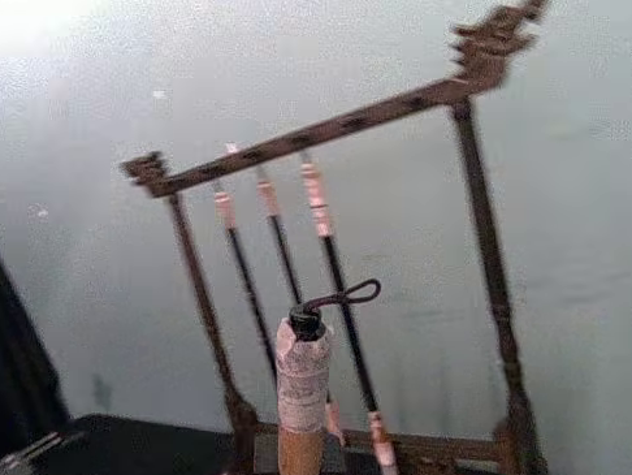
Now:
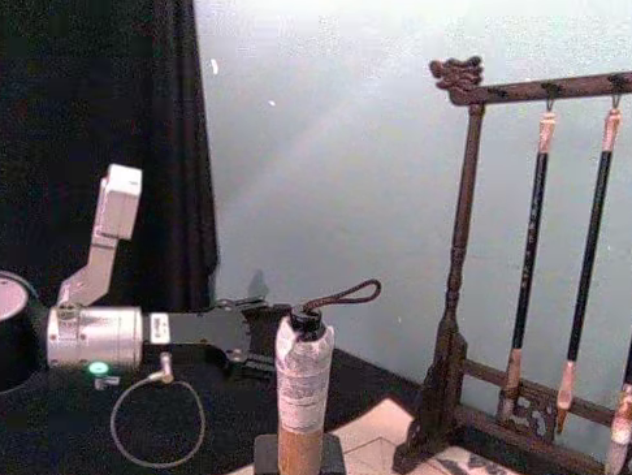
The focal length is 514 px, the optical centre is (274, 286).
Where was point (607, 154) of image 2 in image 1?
[273, 218]
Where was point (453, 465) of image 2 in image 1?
out of view
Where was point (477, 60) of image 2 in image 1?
[156, 154]
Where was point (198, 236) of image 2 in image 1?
[24, 357]
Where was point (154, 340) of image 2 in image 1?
out of view
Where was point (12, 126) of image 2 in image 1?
out of view
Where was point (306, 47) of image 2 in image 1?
[49, 153]
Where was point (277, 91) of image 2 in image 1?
[41, 199]
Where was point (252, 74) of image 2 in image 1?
[14, 188]
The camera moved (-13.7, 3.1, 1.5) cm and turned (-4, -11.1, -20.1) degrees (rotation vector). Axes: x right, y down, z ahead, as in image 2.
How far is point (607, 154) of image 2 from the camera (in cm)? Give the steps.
Same point in image 1: (273, 218)
Lens distortion: small
Without the rotation = (273, 218) rotated by (4, 11.1, 20.1) degrees = (403, 201)
Shift in x = 403 - 607 = -204 px
Pixels from centre = 403 - 274 = 129 px
Depth = (focal length * move right - pixels from centre * move ahead) / shift = (514 * (-13.7) - 129 * 1.5) / (-204) = (-7041.8 - 193.5) / (-204) = -7235.3 / (-204) = 35.5 cm
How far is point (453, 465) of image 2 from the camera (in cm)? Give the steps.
Same point in image 1: out of view, so can't triangulate
Depth ~ 49.3 cm
